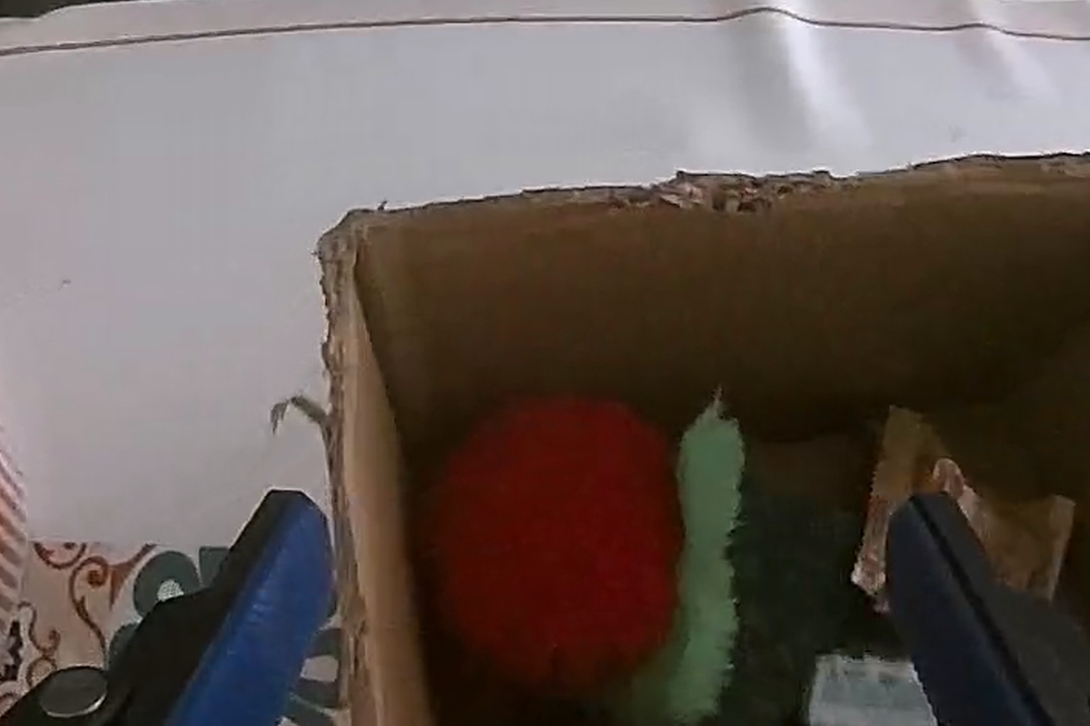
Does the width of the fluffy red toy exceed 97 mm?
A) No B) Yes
A) No

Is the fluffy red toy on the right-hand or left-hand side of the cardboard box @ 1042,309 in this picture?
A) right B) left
B) left

